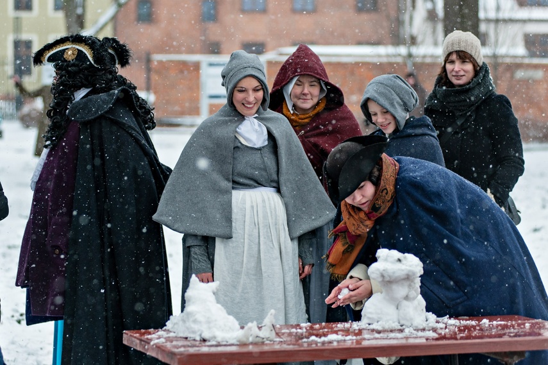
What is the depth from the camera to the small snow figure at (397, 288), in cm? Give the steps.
Edges: (393, 249), (393, 323)
Actual size across the view ≈ 29.5 cm
Size in pixels = 323 − 249 = 74 px
Focal length ≈ 1540 px
Distance from the camera = focal length × actual size ÷ size in pixels = 1540 × 29.5 ÷ 74 = 613.9 cm
